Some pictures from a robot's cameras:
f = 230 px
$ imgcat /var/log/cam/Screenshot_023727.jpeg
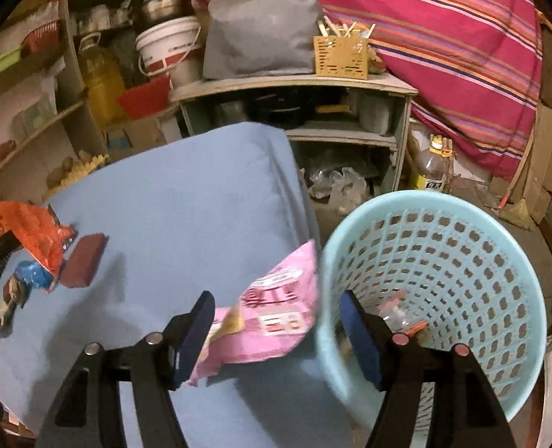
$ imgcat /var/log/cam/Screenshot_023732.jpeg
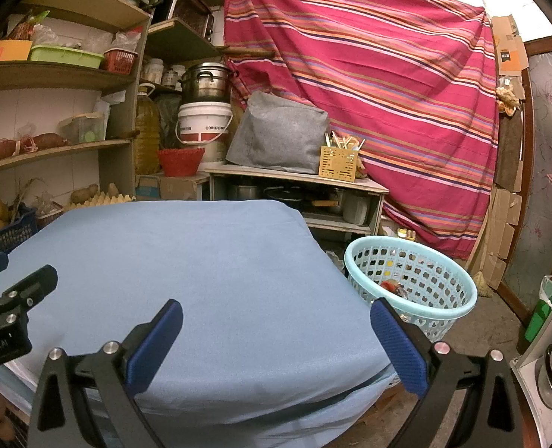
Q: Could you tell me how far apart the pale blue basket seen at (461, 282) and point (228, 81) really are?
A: 50.3 inches.
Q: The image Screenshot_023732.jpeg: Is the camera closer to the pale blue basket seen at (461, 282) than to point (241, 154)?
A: Yep.
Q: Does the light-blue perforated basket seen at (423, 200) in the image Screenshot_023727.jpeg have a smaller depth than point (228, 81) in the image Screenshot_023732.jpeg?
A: Yep.
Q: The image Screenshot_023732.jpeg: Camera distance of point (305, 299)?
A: 10.5 inches.
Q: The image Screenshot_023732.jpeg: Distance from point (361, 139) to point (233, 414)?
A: 48.7 inches.
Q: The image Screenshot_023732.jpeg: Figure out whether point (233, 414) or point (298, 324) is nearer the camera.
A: Point (233, 414).
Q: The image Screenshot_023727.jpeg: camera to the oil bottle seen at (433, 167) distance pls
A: 29.9 inches.
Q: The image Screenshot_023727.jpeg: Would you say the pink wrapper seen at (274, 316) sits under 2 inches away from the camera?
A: Nope.
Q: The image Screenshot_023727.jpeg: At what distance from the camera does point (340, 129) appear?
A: 27.7 inches.
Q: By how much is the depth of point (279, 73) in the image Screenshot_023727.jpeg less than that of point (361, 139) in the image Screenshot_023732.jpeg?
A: 19.4 inches.
